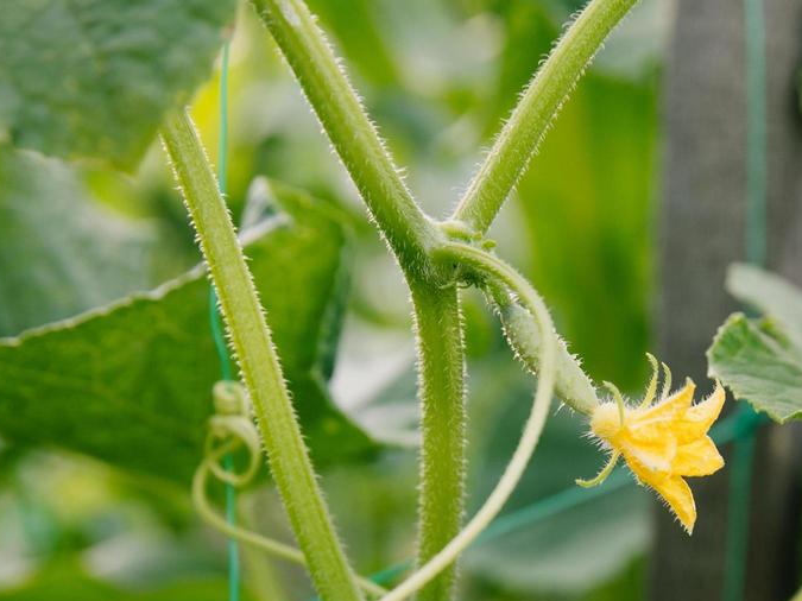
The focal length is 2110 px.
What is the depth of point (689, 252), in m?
0.74
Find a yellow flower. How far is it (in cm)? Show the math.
Position in the image: (662, 440)
Edges: (610, 384), (698, 517)
Size in the image = √((698 − 610)² + (517 − 384)²) = 159 px
Real size ≈ 3.4 cm
Distance from the camera = focal length × real size / size in the image = 2110 × 3.4 / 159 = 45.1 cm
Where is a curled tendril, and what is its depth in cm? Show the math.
Position in the image: (231, 435)
Edges: (227, 381), (234, 487)
Size in the image = √((234 − 227)² + (487 − 381)²) = 106 px
Real size ≈ 3.0 cm
Distance from the camera = focal length × real size / size in the image = 2110 × 3.0 / 106 = 59.7 cm
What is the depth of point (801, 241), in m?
0.75
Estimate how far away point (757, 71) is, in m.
0.73
